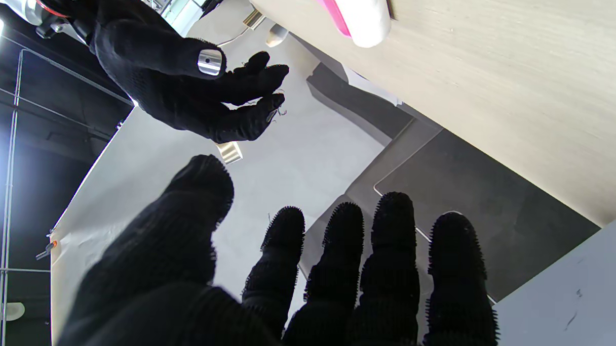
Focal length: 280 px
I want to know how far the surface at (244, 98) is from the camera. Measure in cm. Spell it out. Twenty-five centimetres
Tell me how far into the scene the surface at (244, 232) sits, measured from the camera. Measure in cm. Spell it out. Sixty-five centimetres
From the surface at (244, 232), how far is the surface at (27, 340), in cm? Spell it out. Two hundred sixty-six centimetres
